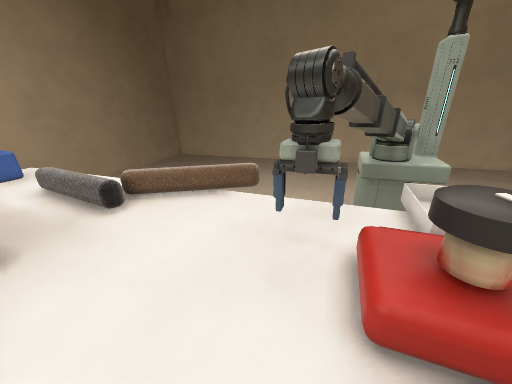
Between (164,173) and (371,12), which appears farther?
(371,12)

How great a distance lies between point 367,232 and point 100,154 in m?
4.91

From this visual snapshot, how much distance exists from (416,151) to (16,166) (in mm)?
1845

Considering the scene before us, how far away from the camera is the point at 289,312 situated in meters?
0.27

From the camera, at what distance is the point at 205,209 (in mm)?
556

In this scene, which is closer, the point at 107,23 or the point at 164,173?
the point at 164,173

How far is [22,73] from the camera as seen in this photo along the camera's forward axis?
2941 mm

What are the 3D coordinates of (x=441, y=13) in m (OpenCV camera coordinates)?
(2.867, -2.759, 3.237)

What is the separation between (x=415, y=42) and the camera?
11.342 feet

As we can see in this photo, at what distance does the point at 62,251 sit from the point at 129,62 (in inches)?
209.85

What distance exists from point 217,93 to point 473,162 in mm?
5297

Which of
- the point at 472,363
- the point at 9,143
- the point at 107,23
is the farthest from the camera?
the point at 107,23

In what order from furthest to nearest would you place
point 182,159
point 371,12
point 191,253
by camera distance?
point 182,159 > point 371,12 > point 191,253

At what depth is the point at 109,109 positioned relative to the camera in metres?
4.07

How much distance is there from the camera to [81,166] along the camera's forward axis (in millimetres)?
3734

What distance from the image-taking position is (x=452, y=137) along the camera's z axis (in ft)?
12.16

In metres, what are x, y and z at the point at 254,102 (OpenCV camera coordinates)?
(-0.034, -2.043, 4.781)

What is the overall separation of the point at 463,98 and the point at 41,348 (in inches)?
205.06

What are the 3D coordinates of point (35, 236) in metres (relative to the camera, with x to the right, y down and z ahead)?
(-0.484, 0.098, 0.460)

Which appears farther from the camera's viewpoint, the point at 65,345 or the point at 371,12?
the point at 371,12

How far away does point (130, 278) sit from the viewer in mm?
332

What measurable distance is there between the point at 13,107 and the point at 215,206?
416.8 centimetres

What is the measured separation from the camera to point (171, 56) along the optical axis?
16.849ft
